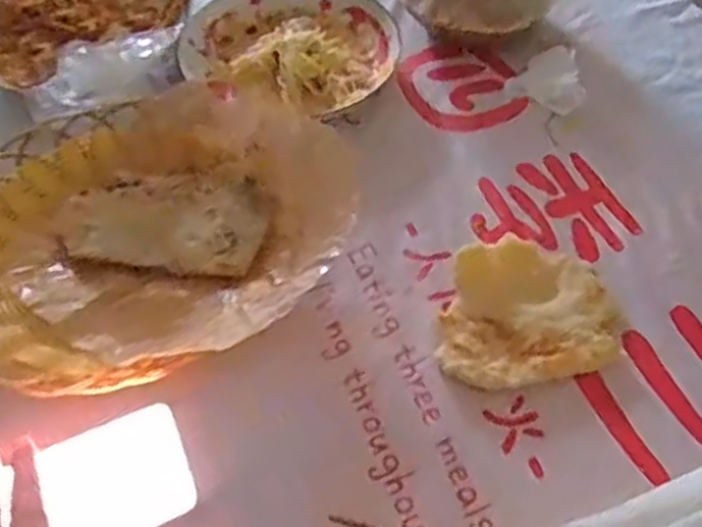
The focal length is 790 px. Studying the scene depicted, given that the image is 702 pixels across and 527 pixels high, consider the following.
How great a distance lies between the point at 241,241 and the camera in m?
0.600

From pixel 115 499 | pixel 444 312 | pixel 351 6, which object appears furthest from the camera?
pixel 351 6

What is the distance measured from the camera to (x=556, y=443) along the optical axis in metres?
0.523

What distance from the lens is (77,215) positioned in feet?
2.055

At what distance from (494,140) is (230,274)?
260mm

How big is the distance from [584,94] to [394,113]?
17.3 centimetres

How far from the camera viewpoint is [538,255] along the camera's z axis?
59.7cm

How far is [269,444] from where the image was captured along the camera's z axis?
54.2cm

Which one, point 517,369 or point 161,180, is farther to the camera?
point 161,180

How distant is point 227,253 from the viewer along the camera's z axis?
59.3 cm

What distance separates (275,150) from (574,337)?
0.868ft

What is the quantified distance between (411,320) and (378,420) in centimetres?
7.8

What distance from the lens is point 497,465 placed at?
520mm

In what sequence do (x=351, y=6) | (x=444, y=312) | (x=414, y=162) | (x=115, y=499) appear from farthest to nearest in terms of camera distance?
1. (x=351, y=6)
2. (x=414, y=162)
3. (x=444, y=312)
4. (x=115, y=499)

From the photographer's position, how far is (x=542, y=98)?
0.698 m

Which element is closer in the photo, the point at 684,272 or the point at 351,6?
the point at 684,272

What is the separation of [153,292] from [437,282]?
0.204m

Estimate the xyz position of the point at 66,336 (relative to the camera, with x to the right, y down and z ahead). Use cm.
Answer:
(-18.7, 4.7, 57.5)

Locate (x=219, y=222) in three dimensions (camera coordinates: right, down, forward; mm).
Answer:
(-94, -32, 608)

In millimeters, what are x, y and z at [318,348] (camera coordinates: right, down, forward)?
(-20, 58, 574)

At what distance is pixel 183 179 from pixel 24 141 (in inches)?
5.20

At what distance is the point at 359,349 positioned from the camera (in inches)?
22.52

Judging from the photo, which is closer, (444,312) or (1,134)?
(444,312)
